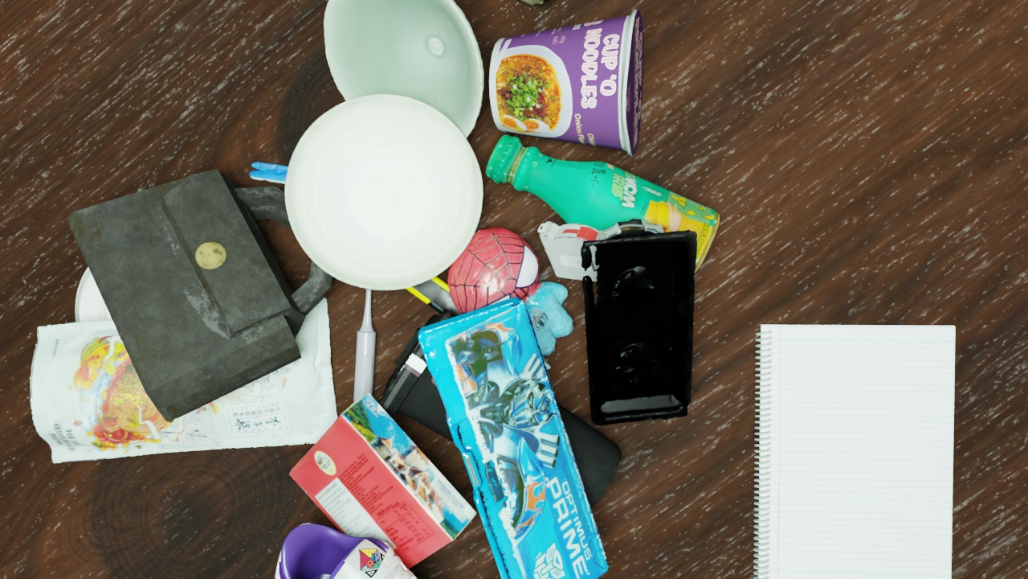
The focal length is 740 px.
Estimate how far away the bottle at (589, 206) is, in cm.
67.1
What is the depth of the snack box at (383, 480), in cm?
67.4
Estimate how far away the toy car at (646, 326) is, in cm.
64.7
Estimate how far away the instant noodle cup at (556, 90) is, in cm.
64.8
